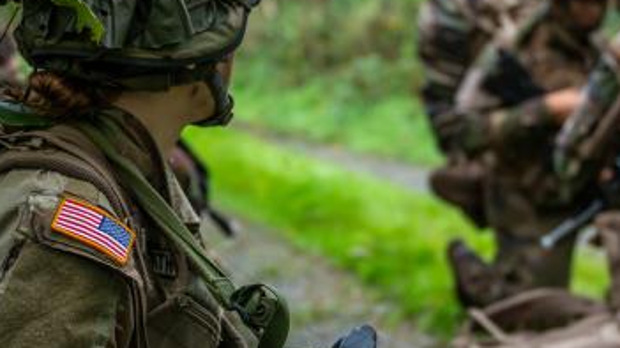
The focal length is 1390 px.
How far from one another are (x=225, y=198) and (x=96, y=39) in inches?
456

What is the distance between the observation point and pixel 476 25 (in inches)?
327

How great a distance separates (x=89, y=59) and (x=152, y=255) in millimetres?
374

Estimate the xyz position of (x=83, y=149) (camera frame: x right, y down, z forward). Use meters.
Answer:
(-0.40, -0.04, 2.54)

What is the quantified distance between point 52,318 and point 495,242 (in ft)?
19.5

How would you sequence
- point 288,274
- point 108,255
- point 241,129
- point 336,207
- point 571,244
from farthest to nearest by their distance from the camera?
point 241,129 → point 336,207 → point 288,274 → point 571,244 → point 108,255

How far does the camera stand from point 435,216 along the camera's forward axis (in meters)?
11.3

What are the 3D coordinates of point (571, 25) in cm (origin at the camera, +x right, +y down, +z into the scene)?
(141, -80, 744)

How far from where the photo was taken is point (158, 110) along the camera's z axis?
8.78 ft

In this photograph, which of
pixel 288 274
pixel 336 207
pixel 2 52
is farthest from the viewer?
pixel 336 207

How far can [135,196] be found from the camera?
8.49 feet

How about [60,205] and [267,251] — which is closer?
[60,205]

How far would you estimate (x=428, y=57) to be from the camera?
8.48 metres

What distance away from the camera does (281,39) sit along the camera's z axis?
26.1 meters

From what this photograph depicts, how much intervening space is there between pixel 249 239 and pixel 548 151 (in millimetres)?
4486

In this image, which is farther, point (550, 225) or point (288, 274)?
point (288, 274)

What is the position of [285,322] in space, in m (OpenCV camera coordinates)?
(-0.05, 0.29, 2.71)

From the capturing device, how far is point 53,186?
2386 mm

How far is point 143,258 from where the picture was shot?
100 inches

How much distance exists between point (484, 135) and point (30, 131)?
5.34m

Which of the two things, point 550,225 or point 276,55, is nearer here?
point 550,225

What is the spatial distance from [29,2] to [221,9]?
1.13 ft

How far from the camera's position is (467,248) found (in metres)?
7.87
